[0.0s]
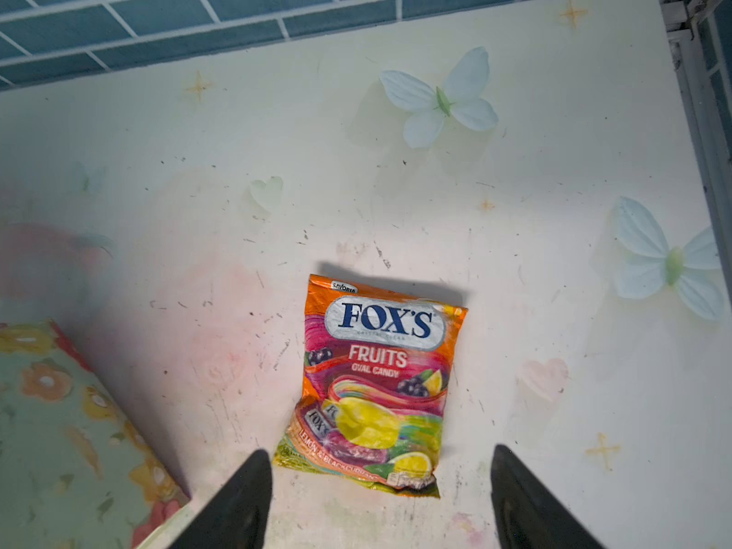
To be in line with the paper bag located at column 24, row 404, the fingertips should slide 23.7 cm to the left.
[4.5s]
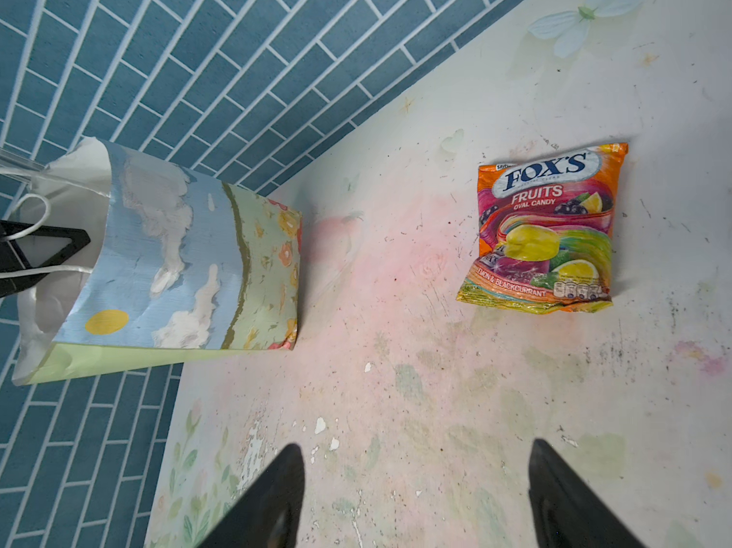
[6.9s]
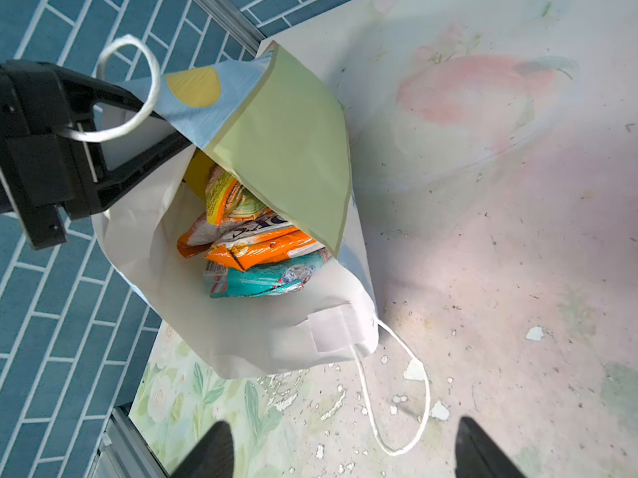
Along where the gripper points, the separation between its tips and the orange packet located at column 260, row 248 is 20.1 cm.
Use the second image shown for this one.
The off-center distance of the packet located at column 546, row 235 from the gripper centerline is 11.5 cm to the right.
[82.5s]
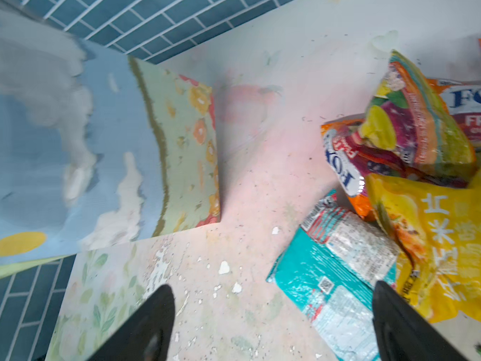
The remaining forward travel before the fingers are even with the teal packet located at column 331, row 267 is 11.0 cm.
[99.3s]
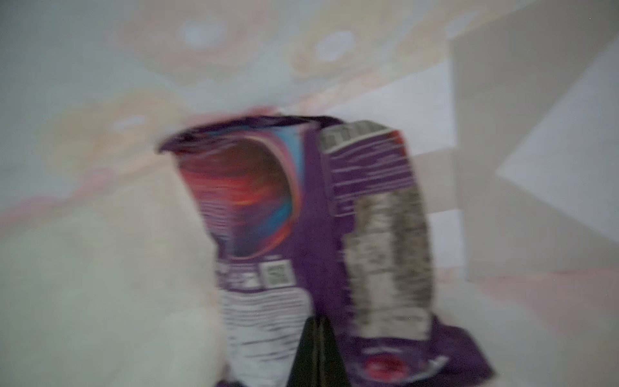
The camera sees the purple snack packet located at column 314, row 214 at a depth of 9.3 cm.
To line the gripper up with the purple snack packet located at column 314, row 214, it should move 0.1 cm to the right and 4.1 cm up.
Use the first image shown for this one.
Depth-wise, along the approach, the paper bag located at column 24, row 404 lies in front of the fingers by 9.5 cm.
